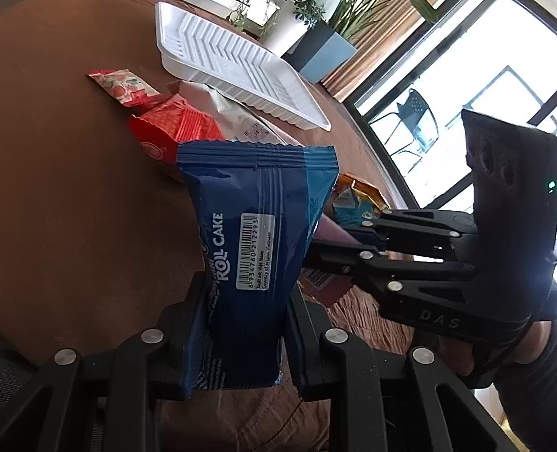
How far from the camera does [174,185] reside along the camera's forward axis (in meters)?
0.22

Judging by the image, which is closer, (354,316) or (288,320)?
(288,320)

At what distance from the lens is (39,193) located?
13.7cm

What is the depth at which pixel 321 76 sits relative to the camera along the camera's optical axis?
2.50 meters

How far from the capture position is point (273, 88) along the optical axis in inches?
18.87

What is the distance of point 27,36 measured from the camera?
0.17 m

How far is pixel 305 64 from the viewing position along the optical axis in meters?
2.29

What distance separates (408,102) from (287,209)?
3.11 meters

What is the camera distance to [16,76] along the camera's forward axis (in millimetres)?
150

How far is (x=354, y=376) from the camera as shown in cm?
6.5

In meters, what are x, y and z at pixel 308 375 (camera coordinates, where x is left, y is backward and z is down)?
(-0.009, -0.071, 0.040)

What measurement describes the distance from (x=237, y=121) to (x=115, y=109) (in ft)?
0.38

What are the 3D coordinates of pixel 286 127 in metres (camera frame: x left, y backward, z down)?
(-0.014, -0.420, -0.147)

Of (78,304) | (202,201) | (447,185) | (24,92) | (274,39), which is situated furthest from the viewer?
(447,185)

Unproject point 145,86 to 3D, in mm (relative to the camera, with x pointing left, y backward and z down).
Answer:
(121, -227, -128)

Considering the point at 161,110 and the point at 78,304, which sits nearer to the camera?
the point at 78,304

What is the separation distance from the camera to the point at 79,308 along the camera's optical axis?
0.13 meters

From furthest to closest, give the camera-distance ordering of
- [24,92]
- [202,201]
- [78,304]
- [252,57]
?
[252,57] → [24,92] → [78,304] → [202,201]

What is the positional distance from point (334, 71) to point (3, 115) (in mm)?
3037

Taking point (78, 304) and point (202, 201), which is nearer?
point (202, 201)

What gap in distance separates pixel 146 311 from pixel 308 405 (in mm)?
135

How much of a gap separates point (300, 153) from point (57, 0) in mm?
454

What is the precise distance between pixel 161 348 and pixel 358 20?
279.4 centimetres
